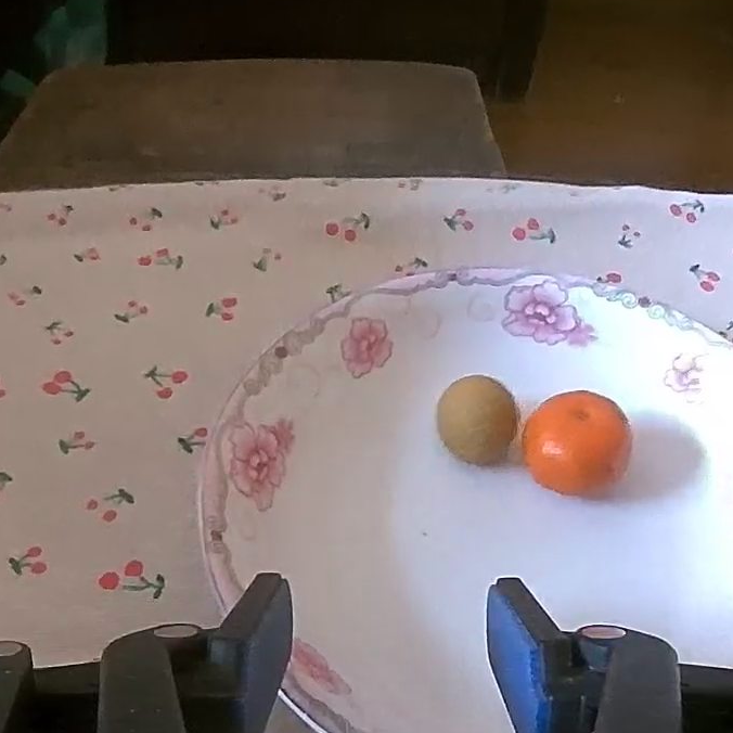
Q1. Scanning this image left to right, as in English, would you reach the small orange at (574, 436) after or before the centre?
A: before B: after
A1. B: after

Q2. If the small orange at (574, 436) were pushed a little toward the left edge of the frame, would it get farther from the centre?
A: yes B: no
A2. B: no

